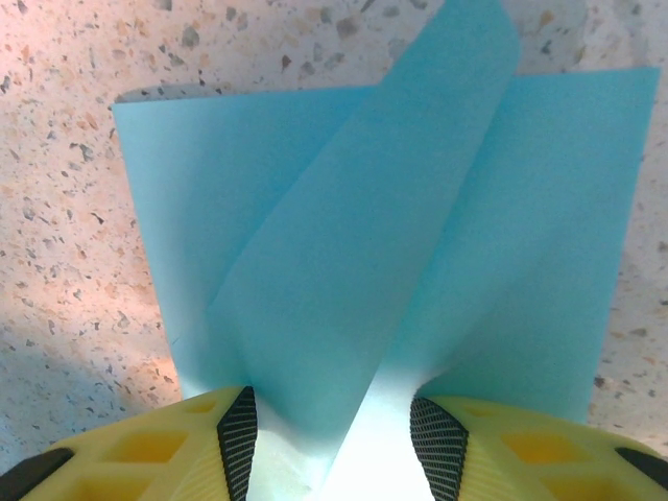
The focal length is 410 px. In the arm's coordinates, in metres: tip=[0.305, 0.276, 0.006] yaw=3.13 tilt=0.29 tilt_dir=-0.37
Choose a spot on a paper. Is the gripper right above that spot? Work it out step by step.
Paper: pixel (411, 230)
Spot straight below the gripper: (342, 404)
Error right in the picture ~ 0.014 m
Error up in the picture ~ 0.043 m
Picture right, in the arm's axes = (cos(yaw), sin(yaw)) = (cos(3.13), sin(3.13)) = (-1.000, 0.012)
Picture up, in the arm's axes = (-sin(yaw), cos(yaw)) = (-0.012, -1.000)
Move = error right * picture right + error up * picture up = 0.014 * (-1.000, 0.012) + 0.043 * (-0.012, -1.000) = (-0.015, -0.043) m
New position = tip + move = (0.305, 0.276) + (-0.015, -0.043) = (0.290, 0.233) m
Length of the move = sqrt((-0.015)**2 + (-0.043)**2) = 0.046 m
Lined up (within 0.02 m)? 0.046 >= 0.02, so no
